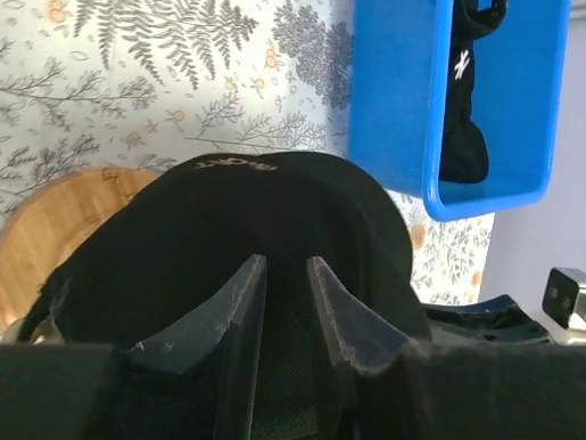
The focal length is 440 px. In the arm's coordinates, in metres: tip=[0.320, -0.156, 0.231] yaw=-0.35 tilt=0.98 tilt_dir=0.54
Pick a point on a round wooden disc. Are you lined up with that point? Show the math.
Round wooden disc: at (57, 219)
Where the gripper would land if lowered straight down: (211, 241)
Gap right in the picture ~ -0.014 m
Gap up in the picture ~ -0.014 m, after correcting for the viewing angle (in raw pixels, the point is above the landing spot)
Picture right, in the arm's axes = (cos(yaw), sin(yaw)) = (cos(-0.35), sin(-0.35)) = (0.939, -0.343)
Picture up, in the arm's axes = (-sin(yaw), cos(yaw)) = (0.343, 0.939)
Move = gap right * picture right + gap up * picture up = -0.014 * (0.939, -0.343) + (-0.014) * (0.343, 0.939) = (-0.018, -0.008) m
Target = tip + move = (0.320, -0.156) + (-0.018, -0.008) = (0.302, -0.164) m
Length of the move = sqrt((-0.018)**2 + (-0.008)**2) = 0.01970 m
Lined up (within 0.02 m)? 0.01970 < 0.02, so yes
